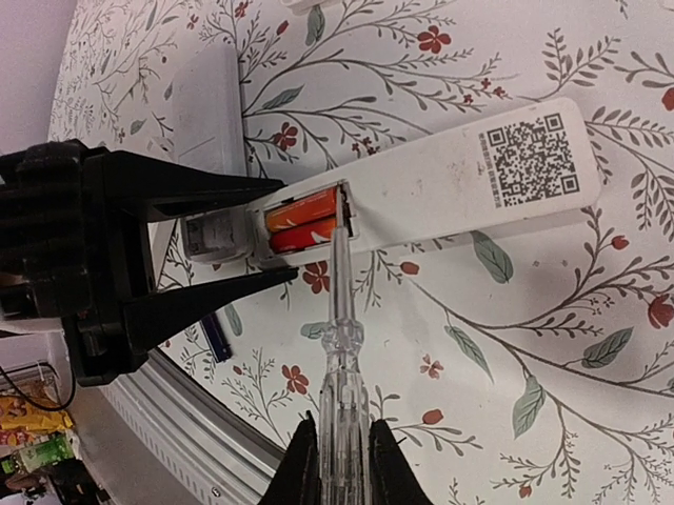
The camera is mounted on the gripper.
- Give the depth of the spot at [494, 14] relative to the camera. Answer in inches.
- 4.6 in
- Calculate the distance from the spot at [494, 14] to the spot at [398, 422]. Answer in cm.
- 18.9 cm
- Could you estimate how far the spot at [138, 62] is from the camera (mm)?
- 266 mm
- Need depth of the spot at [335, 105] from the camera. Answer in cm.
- 16.1 cm
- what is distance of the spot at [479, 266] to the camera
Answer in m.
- 0.134 m
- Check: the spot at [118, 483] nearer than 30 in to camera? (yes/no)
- yes
